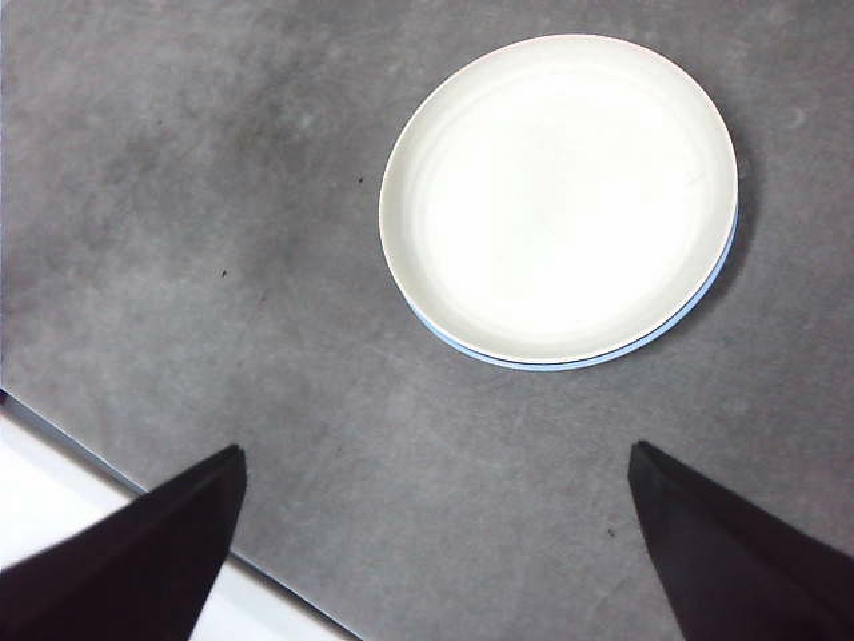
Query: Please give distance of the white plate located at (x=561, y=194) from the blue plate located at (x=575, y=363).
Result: About 118 millimeters.
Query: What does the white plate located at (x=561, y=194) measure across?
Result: About 210 millimeters.
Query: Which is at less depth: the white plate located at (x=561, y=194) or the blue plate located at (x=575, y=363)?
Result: The blue plate.
